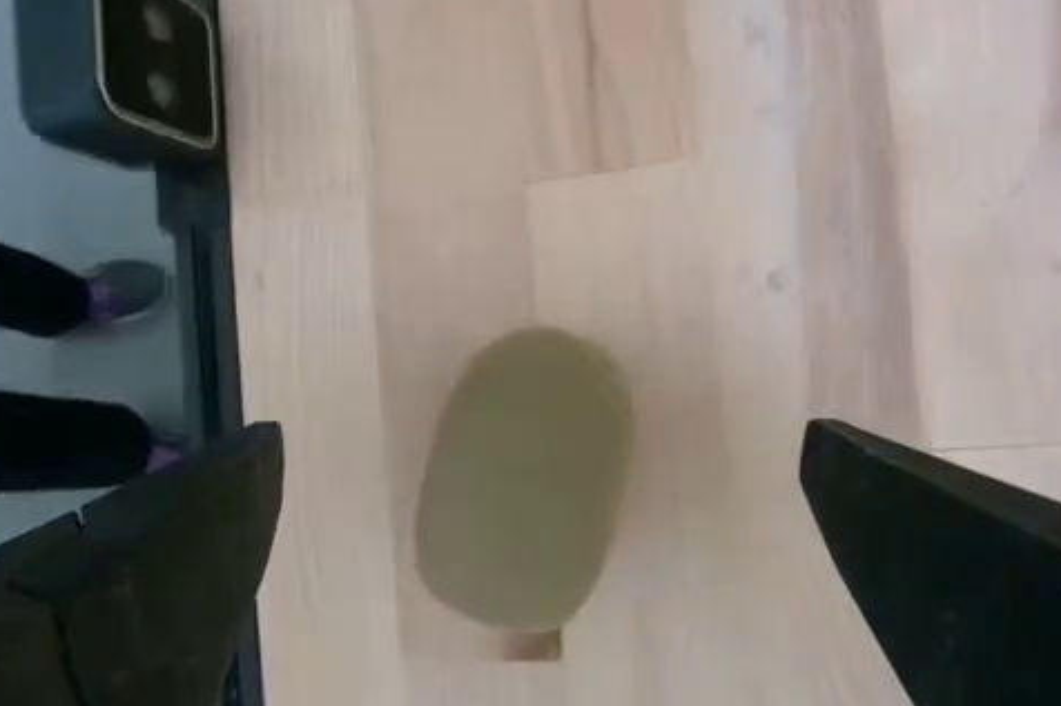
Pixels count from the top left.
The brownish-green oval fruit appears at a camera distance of 16cm.
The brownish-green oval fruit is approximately 4cm in width.
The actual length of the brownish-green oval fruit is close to 7cm.
